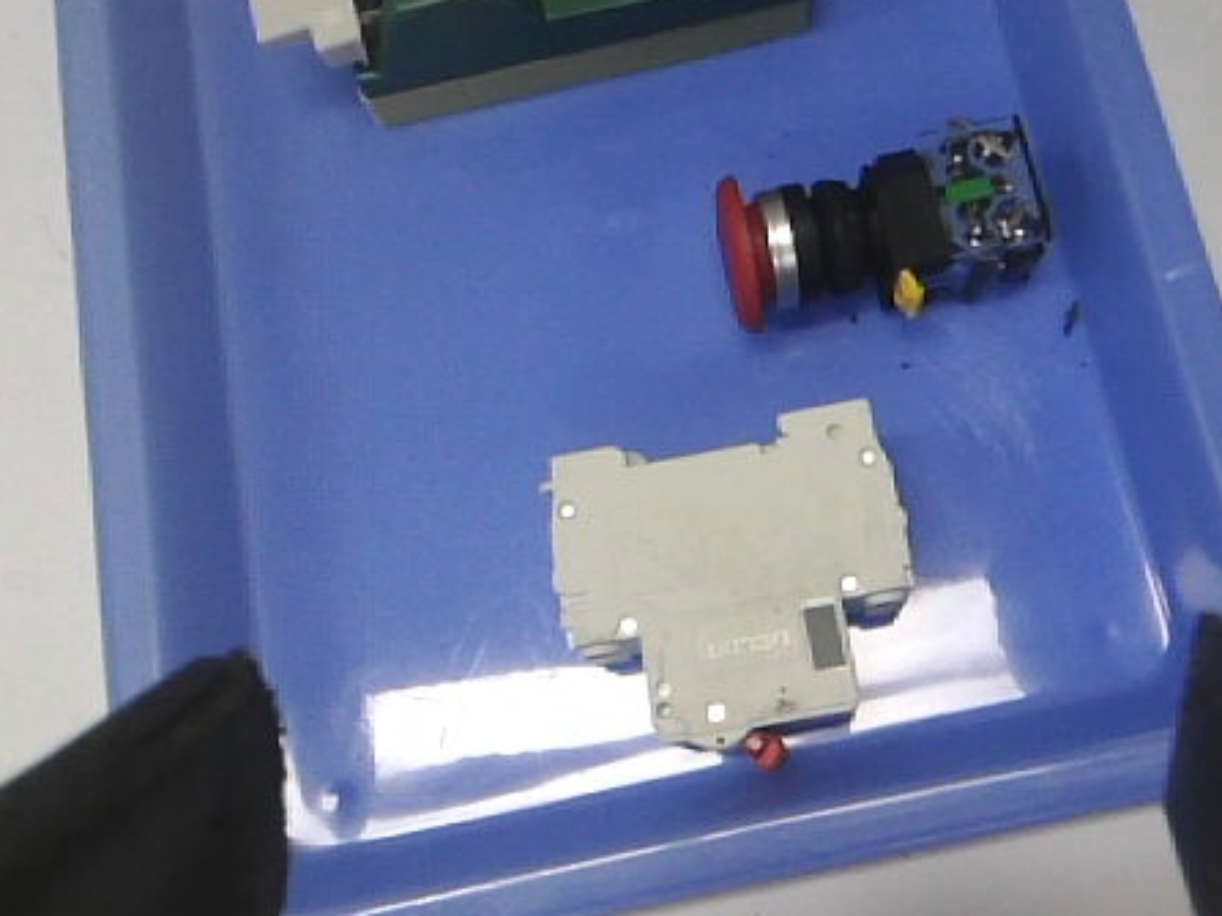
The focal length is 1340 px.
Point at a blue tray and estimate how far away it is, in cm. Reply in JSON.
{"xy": [351, 324], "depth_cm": 35.5}
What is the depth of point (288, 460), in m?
0.346
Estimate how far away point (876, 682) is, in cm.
32.0
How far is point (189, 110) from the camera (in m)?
0.371
